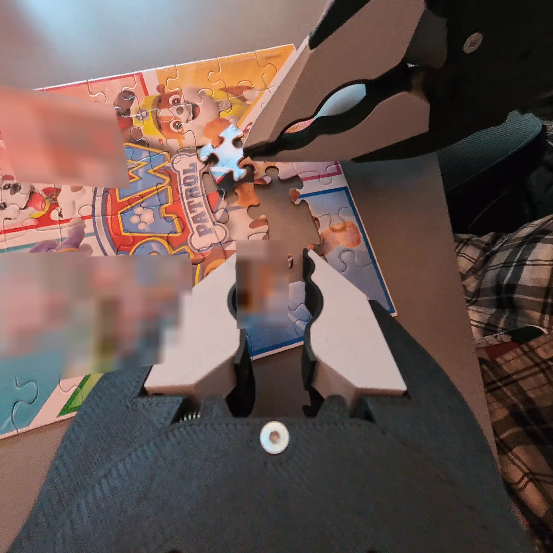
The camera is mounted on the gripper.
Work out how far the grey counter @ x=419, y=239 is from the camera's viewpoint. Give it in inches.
approx. 6.5 in
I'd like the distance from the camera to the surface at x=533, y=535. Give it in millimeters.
approx. 205 mm
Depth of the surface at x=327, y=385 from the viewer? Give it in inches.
approx. 2.7 in
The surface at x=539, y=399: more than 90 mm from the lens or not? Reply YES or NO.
YES
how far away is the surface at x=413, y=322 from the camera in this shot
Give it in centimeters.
approx. 15.3 cm
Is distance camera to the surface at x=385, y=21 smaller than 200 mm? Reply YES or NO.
YES
